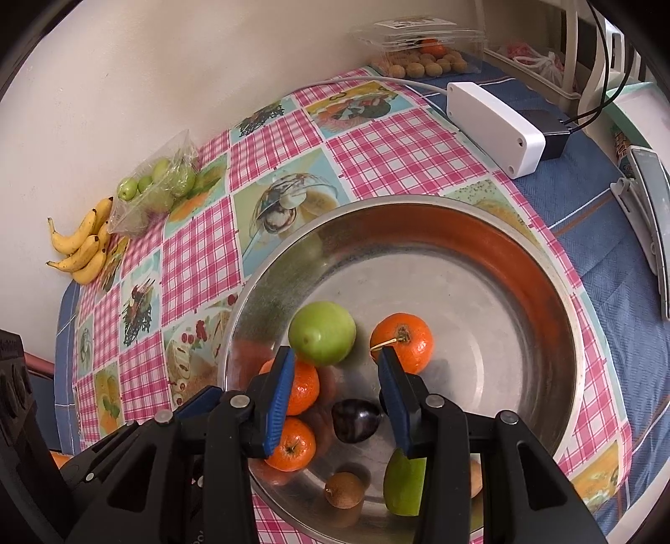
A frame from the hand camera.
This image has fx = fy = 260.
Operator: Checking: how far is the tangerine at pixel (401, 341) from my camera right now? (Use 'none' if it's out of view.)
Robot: It's about 5.0 inches away.
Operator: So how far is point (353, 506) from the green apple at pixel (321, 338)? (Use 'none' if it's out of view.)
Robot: ~4.7 inches
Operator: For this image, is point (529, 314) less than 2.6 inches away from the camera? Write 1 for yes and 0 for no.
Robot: 0
